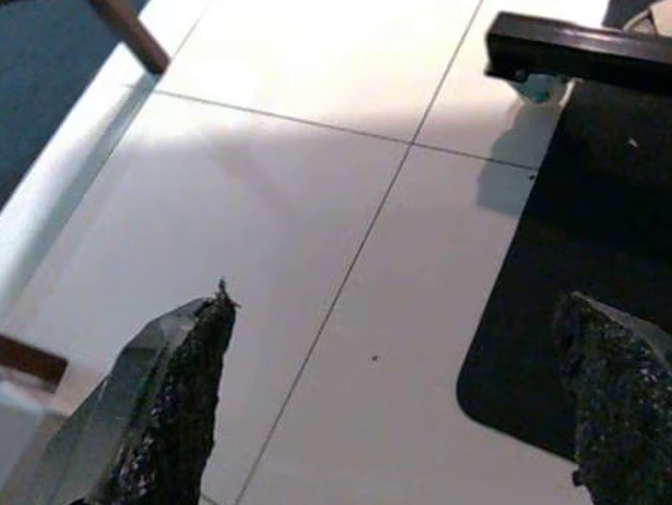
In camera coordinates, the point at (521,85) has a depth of 71.2 centimeters.
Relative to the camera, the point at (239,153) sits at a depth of 103.9 centimeters.
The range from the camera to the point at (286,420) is 78.7 centimeters.
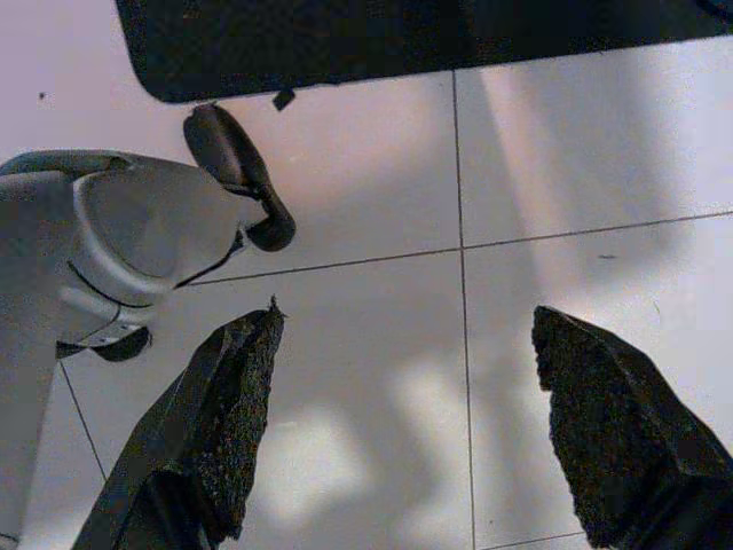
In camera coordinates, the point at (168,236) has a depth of 25.1 centimeters.
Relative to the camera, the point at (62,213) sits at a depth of 19.0 centimeters.
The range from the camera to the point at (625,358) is 8.2 centimeters.
